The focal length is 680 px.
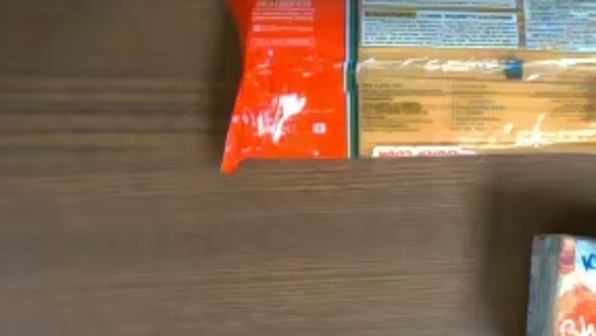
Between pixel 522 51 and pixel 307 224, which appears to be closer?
pixel 522 51

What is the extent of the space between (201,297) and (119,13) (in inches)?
5.82

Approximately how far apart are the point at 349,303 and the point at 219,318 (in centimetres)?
6.4

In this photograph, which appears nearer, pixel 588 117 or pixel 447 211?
pixel 588 117

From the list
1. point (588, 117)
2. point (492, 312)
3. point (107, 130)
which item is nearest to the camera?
point (588, 117)

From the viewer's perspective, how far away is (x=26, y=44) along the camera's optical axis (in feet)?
1.204

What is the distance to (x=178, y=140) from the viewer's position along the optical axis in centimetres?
35.6

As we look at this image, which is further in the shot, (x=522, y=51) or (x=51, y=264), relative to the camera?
(x=51, y=264)

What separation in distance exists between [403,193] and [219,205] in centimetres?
9.2

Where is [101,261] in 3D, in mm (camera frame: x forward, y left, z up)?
(355, 93, -46)

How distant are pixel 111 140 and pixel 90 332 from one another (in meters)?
0.094

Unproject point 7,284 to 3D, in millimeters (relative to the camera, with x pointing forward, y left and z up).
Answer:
(358, 136, -56)

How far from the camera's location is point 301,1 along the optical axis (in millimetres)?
323

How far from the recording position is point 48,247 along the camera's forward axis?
0.358 metres

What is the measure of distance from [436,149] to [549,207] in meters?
0.071

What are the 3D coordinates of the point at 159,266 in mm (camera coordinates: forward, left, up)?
(352, 65, -48)

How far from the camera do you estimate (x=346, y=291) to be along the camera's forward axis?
0.342 m

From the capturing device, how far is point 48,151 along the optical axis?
14.24 inches

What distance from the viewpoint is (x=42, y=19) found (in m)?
0.367

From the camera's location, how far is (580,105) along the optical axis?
30.7cm

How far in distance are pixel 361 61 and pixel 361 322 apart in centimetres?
12.9

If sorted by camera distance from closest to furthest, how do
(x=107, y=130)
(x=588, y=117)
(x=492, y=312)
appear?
(x=588, y=117), (x=492, y=312), (x=107, y=130)

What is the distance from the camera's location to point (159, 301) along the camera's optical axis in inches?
13.80
